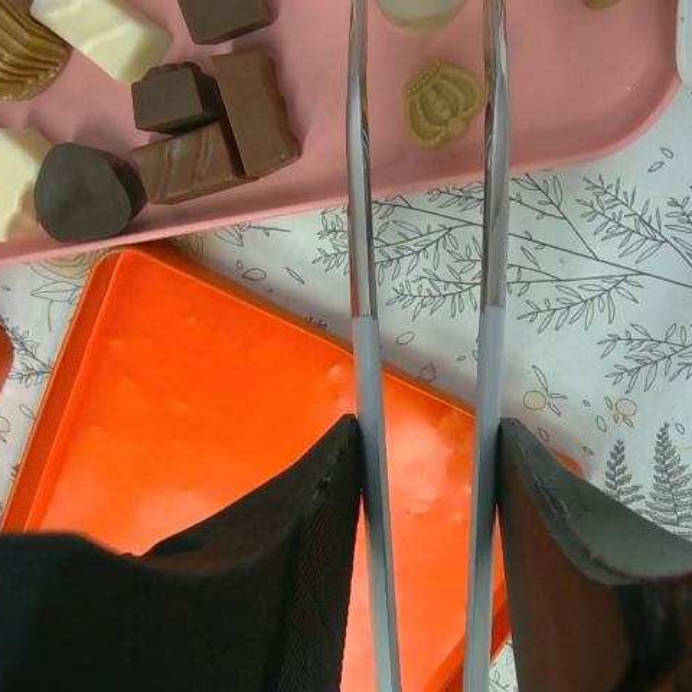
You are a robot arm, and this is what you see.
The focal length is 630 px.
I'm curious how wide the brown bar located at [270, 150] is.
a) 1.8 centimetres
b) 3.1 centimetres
a
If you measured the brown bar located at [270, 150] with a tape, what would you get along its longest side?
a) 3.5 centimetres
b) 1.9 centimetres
a
